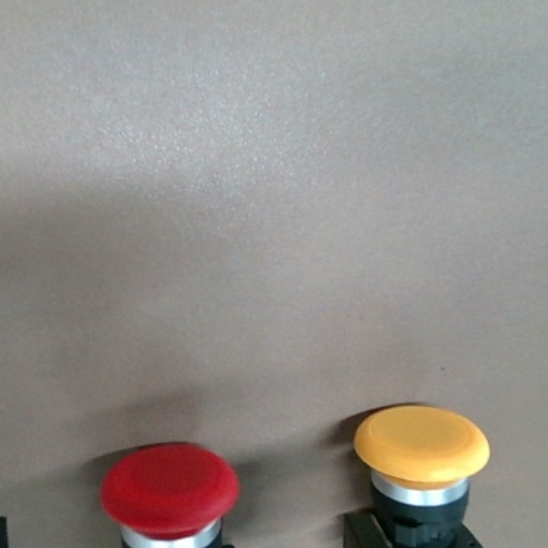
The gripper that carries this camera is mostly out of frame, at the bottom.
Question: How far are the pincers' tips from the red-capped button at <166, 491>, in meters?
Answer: approximately 0.014 meters

